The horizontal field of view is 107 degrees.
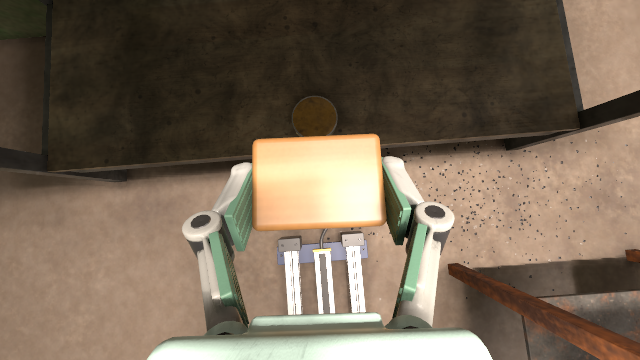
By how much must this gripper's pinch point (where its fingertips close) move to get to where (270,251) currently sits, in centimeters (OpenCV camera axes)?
(-16.5, 23.7, 67.0)

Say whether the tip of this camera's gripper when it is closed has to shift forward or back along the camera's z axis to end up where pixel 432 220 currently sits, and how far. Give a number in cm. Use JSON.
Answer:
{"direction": "back", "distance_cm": 4.3}

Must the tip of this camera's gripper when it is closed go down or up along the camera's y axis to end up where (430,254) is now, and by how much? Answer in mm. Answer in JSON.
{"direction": "down", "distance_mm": 24}

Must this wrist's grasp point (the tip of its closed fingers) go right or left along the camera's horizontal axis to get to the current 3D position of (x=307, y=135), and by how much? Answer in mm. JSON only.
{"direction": "left", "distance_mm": 28}

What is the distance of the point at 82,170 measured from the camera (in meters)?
0.648

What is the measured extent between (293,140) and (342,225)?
0.052 m

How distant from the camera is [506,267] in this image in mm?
792

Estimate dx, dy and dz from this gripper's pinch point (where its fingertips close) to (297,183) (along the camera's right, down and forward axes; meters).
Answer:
(-0.011, -0.002, -0.012)

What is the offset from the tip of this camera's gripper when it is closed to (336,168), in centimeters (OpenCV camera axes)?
(1.0, -1.0, -1.1)

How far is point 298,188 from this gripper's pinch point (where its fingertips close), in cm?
1.6

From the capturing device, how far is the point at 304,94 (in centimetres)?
60.2

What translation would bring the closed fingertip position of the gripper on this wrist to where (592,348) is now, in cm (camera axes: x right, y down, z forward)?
(41.9, 25.5, 23.2)

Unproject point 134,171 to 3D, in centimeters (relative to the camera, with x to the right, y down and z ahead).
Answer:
(-64.9, -3.0, 83.9)

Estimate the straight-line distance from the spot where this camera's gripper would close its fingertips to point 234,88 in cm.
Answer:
56.8

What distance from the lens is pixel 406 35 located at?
0.614m

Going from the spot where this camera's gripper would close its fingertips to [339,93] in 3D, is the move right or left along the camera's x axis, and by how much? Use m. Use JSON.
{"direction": "right", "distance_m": 0.050}

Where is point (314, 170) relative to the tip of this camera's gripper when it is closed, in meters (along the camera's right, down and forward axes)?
(-0.002, -0.008, -0.011)

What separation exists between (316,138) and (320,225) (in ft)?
0.151

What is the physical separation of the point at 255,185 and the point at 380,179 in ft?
0.213

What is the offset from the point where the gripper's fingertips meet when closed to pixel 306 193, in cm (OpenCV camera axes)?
(-0.6, 0.3, -1.3)
